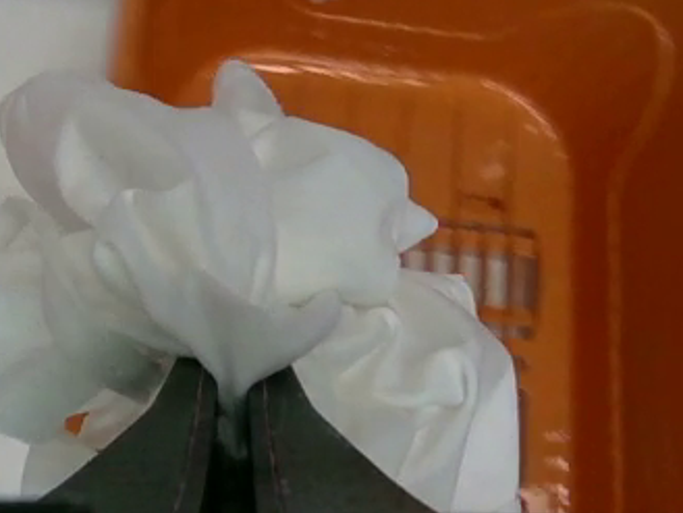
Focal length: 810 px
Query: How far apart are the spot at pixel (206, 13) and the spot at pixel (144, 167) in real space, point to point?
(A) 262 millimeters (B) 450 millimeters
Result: (A)
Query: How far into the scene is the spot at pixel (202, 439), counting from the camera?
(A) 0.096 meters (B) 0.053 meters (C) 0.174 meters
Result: (A)
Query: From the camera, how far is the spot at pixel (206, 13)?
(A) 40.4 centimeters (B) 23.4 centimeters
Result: (A)
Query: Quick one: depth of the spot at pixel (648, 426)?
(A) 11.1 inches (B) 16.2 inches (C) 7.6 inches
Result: (B)
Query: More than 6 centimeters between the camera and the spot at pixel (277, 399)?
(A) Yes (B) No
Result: (A)
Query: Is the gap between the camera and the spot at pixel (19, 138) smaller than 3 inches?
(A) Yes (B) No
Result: (B)
